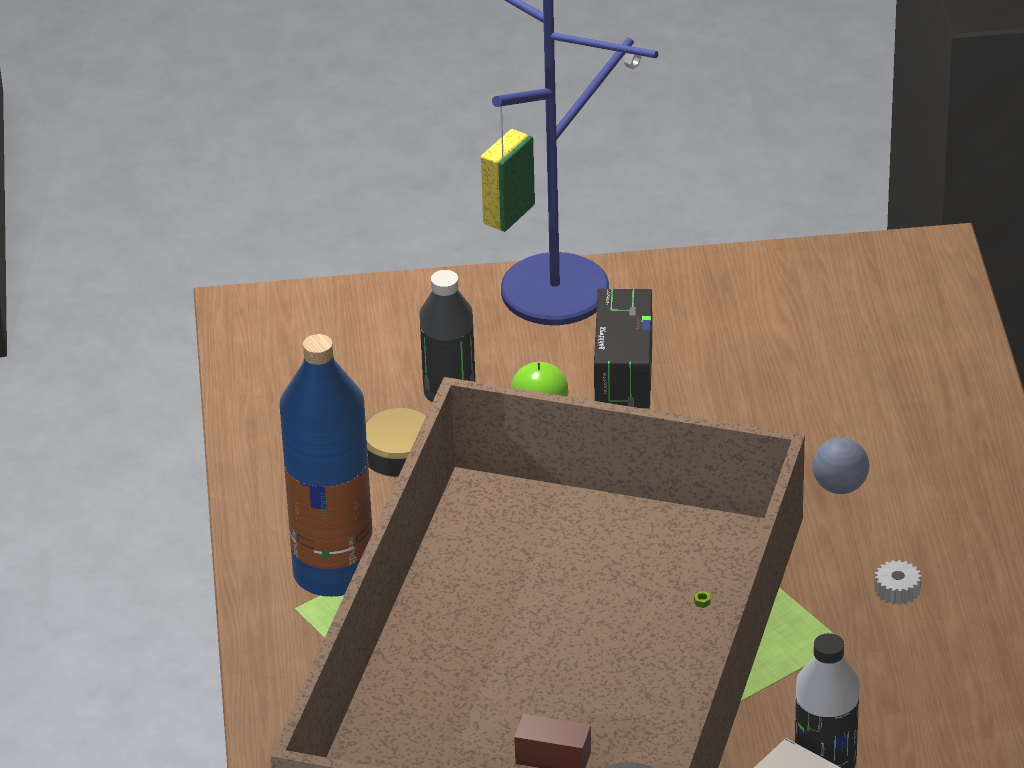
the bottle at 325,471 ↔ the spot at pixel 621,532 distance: 1.2 feet.
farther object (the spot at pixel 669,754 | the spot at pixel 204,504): The spot at pixel 204,504.
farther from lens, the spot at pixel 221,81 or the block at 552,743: The spot at pixel 221,81.
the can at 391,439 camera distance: 14.9 feet.
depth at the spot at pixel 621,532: 14.7 feet.
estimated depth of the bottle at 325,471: 14.1 feet.
